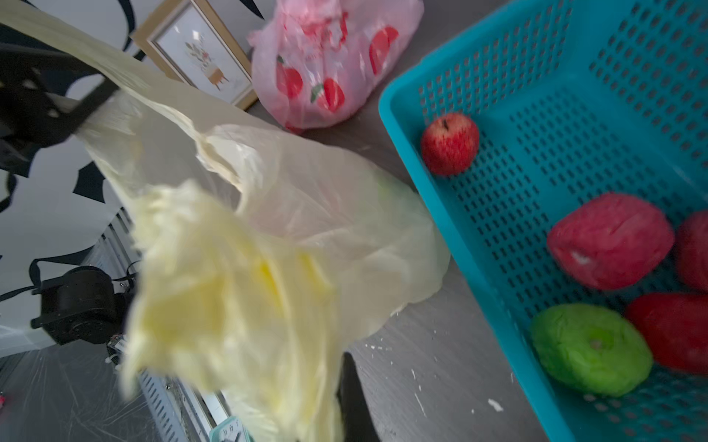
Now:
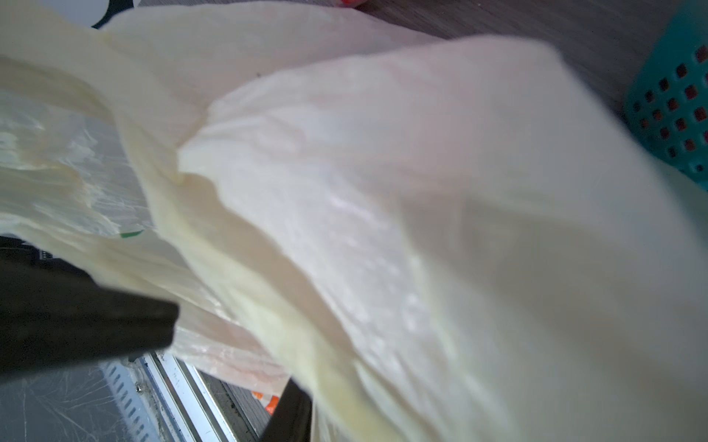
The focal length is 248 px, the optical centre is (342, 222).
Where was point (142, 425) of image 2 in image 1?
[168, 419]
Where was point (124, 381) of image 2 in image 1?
[157, 387]
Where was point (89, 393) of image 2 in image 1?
[127, 405]
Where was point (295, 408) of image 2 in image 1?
on the gripper
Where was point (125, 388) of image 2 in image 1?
[157, 392]
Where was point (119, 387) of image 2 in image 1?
[152, 393]
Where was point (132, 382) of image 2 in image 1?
[163, 386]
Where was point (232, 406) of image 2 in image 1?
hidden
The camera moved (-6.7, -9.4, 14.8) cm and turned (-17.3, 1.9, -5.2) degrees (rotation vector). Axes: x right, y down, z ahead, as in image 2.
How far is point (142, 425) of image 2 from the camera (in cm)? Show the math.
In image 1: (168, 419)
Lens distortion: small, but non-square pixels can throw off triangulation
Depth ~ 30.3 cm
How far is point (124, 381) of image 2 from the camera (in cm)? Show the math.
In image 1: (157, 387)
Lens distortion: small, but non-square pixels can throw off triangulation
Depth ~ 31.9 cm
